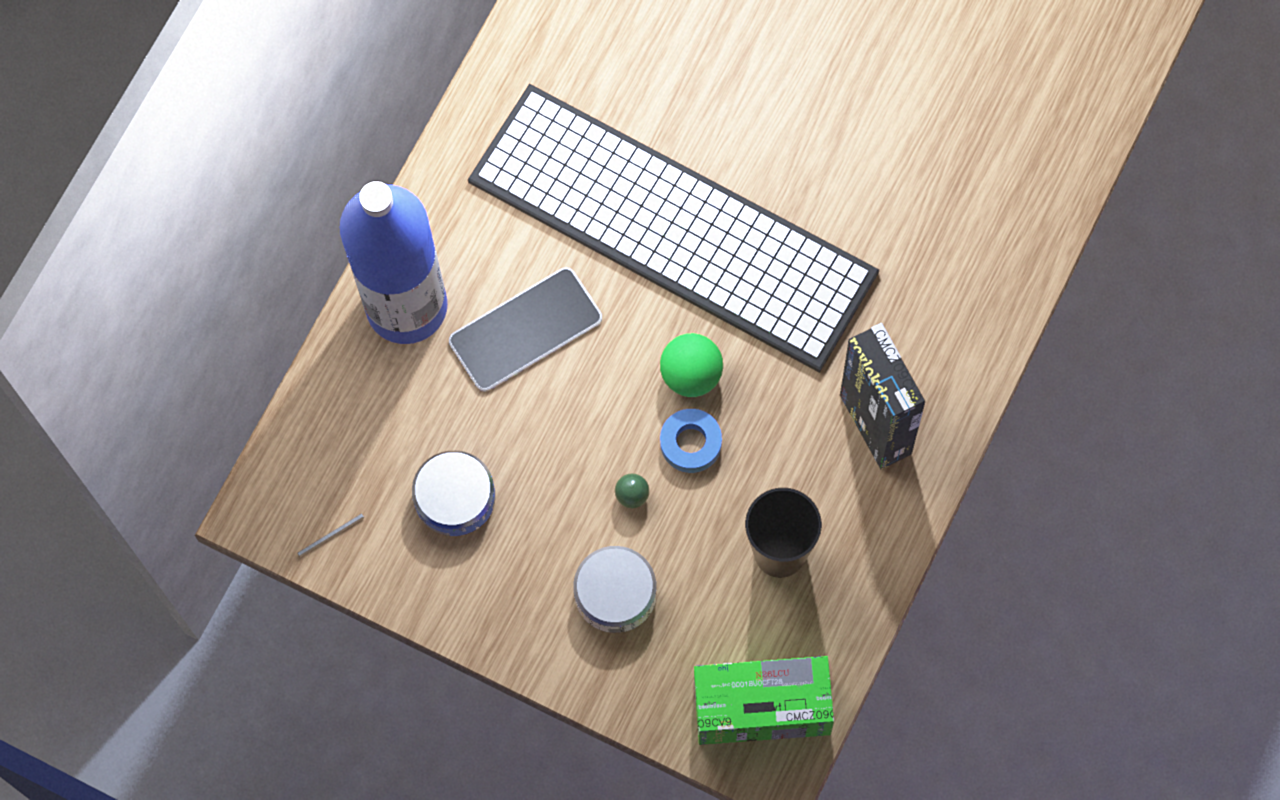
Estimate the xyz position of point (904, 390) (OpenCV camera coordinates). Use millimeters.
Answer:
(260, -9, 2809)

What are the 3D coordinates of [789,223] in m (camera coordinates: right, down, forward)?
(0.160, -0.188, 3.047)

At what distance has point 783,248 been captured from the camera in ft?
9.958

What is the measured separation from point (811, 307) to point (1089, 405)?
2.639 feet

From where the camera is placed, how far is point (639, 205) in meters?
3.056

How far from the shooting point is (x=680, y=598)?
9.641ft

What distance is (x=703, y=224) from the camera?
3.045 metres

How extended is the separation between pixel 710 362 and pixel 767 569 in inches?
8.79

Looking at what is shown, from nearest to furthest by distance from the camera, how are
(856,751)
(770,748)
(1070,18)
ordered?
(770,748), (1070,18), (856,751)

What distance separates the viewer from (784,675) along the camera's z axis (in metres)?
2.841

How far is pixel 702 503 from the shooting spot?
2969mm

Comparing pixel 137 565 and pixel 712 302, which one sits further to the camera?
pixel 137 565

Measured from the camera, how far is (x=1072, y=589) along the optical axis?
3.629m

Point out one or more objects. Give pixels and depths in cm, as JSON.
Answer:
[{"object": "phone", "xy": [525, 329], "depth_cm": 302.2}]

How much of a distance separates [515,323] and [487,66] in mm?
303

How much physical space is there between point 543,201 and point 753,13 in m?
0.321

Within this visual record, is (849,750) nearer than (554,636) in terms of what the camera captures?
No

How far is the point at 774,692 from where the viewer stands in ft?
9.303
